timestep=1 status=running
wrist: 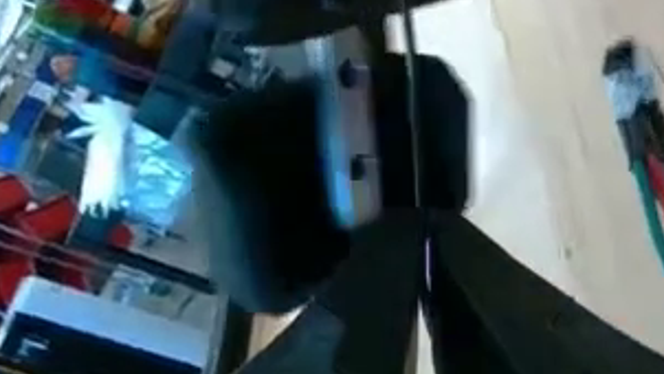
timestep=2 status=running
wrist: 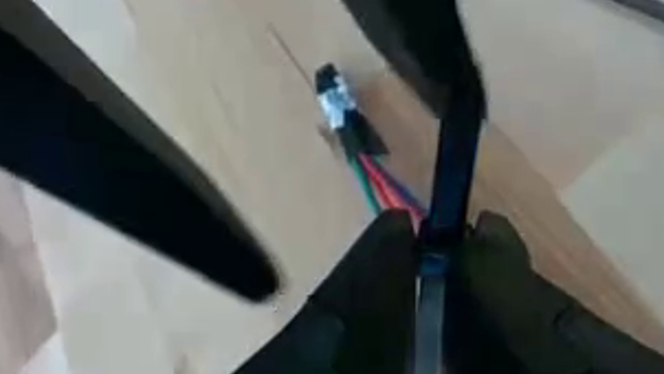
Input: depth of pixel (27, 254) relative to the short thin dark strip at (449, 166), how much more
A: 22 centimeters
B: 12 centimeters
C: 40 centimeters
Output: A
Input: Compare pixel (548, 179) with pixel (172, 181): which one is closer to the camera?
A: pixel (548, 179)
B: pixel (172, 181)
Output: B
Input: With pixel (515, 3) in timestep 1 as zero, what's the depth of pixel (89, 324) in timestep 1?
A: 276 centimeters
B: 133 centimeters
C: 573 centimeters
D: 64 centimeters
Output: B
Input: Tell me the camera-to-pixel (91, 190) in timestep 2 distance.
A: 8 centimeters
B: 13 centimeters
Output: A
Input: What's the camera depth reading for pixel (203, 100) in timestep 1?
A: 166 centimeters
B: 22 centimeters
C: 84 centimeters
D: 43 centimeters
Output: A
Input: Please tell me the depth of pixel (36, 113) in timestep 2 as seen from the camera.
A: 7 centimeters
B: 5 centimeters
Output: A
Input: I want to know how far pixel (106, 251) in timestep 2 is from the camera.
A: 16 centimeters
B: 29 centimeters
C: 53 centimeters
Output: B
